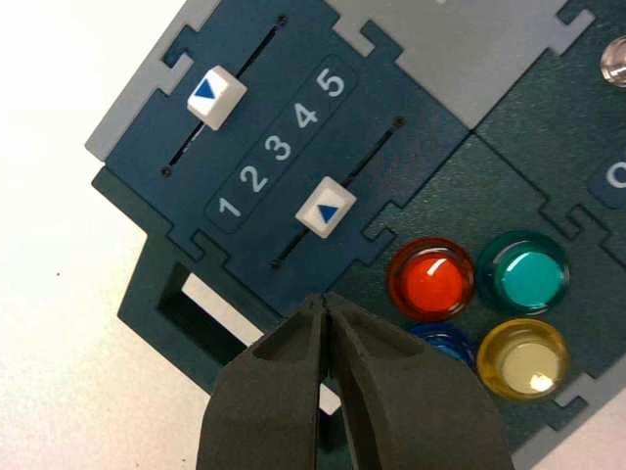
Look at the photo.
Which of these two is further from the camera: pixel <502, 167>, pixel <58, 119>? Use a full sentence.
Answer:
Of pixel <502, 167> and pixel <58, 119>, the more remote from the camera is pixel <58, 119>.
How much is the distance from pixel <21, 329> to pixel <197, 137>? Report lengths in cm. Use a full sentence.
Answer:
A string stretched from pixel <21, 329> to pixel <197, 137> would measure 21.3 cm.
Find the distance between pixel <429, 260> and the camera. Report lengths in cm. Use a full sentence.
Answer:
Seen from the camera, pixel <429, 260> lies at a depth of 15.9 cm.
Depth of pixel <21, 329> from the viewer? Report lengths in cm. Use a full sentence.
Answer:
The distance between the lens and pixel <21, 329> is 27.4 cm.
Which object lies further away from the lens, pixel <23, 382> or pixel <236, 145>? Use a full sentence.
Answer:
Of pixel <23, 382> and pixel <236, 145>, the one farther from the camera is pixel <23, 382>.
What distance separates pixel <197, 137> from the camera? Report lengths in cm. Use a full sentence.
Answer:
The camera is separated from pixel <197, 137> by 16.3 cm.
